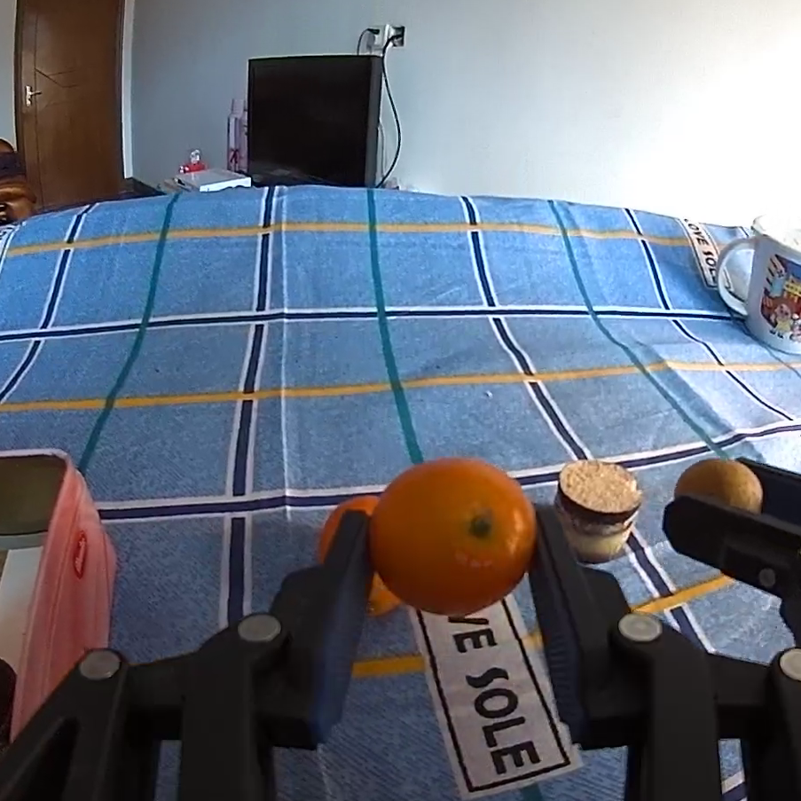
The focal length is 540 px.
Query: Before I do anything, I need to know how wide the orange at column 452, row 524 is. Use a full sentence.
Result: The physical width of the orange at column 452, row 524 comes out to 3.2 cm.
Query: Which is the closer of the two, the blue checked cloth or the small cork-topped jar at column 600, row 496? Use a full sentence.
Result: For the blue checked cloth versus the small cork-topped jar at column 600, row 496, closer to the camera is the small cork-topped jar.
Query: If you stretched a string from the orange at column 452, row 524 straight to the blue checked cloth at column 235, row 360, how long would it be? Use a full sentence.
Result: Measured point to point, the orange at column 452, row 524 and the blue checked cloth at column 235, row 360 are 23.3 cm apart.
